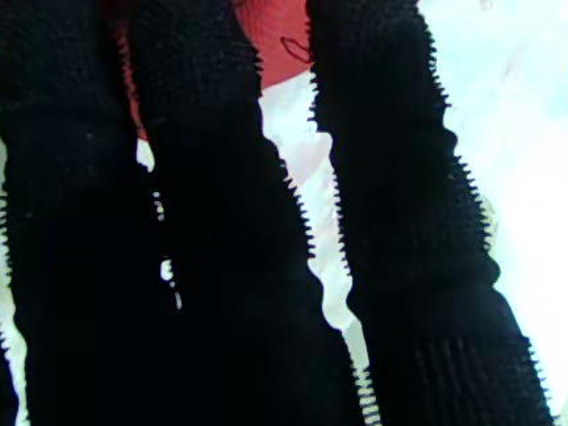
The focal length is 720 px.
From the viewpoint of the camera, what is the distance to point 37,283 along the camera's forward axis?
0.090 m

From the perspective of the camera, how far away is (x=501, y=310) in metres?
0.103

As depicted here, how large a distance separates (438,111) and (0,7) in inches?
2.55

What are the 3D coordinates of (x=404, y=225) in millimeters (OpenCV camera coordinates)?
(17, 1, 103)

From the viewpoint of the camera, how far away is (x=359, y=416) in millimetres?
96

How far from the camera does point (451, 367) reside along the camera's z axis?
0.096m

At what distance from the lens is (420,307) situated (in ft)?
0.329

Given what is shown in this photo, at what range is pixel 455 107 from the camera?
0.427 meters

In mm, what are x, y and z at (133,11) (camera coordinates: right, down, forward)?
(-22, -30, 103)

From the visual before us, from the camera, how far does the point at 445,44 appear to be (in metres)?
0.353

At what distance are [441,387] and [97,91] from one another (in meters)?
0.059

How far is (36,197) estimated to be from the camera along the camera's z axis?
92 mm

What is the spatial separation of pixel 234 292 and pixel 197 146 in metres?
0.021

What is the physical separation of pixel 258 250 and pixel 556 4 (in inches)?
18.78

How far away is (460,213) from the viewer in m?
0.105

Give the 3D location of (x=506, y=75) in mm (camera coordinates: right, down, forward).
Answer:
(155, -96, 493)
